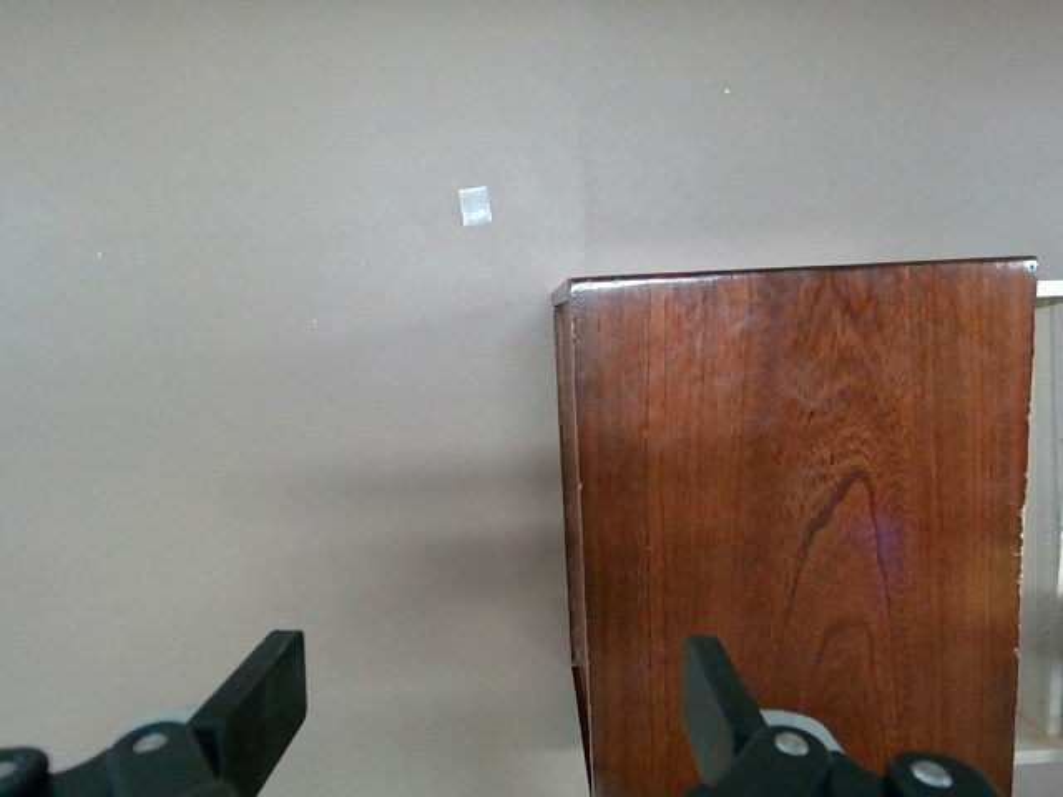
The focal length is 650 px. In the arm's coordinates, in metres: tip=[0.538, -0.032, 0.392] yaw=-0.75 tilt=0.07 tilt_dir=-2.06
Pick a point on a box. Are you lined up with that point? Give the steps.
Box: at (798, 515)
Spot straight below the gripper: (516, 406)
Offset right in the picture ≈ 0.160 m
Offset up in the picture ≈ -0.034 m
Picture right, in the arm's axes = (cos(yaw), sin(yaw)) = (cos(-0.75), sin(-0.75)) = (0.732, -0.682)
Picture up, in the arm's axes = (-sin(yaw), cos(yaw)) = (0.682, 0.732)
Move = offset right × picture right + offset up × picture up = 0.160 × (0.732, -0.682) + (-0.034) × (0.682, 0.732) = (0.094, -0.134) m
New position = tip + move = (0.538, -0.032) + (0.094, -0.134) = (0.632, -0.166) m
Length of the move = √(0.094² + (-0.134)²) = 0.164 m
Lined up (within 0.02 m)? 0.164 ≥ 0.02, so no
